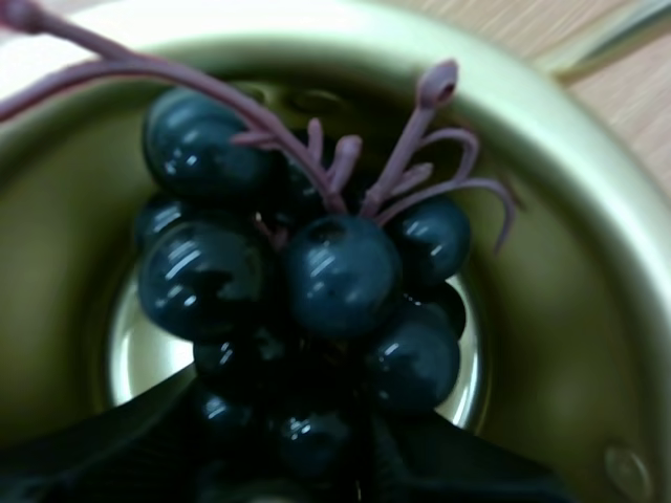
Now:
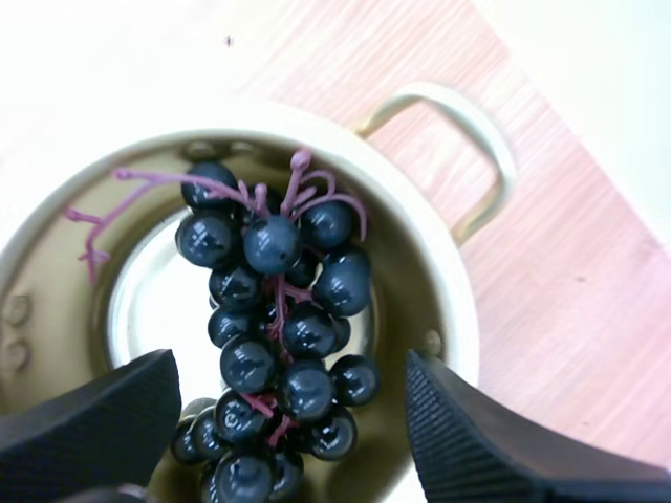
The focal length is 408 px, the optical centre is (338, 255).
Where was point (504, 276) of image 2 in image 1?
out of view
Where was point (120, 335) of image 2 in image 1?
[121, 360]
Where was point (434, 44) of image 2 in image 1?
out of view
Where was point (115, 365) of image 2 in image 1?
[115, 399]
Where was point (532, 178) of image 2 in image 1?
out of view
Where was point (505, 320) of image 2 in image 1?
out of view
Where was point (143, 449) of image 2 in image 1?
on the gripper
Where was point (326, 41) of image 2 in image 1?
out of view
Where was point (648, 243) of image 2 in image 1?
out of view
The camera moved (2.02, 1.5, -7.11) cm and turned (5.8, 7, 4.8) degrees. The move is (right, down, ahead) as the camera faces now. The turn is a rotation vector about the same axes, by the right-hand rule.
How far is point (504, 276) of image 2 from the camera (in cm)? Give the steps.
Same point in image 1: out of view, so can't triangulate
Estimated depth ~ 22.1 cm
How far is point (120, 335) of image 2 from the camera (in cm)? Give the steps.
Same point in image 1: (121, 360)
Lens distortion: small
Corrected for the turn = (121, 360) rotated by (-5.8, -7, -4.8) degrees = (56, 438)
Shift in y = 438 - 335 = 103 px
Pixels from centre = 438 - 255 = 183 px
Depth = (focal length * move down - pixels from centre * move ahead) / shift = (408 * 1.5 - 183 * (-7.11)) / 103 = (612 - (-1301.13)) / 103 = 1913.13 / 103 = 18.6 cm
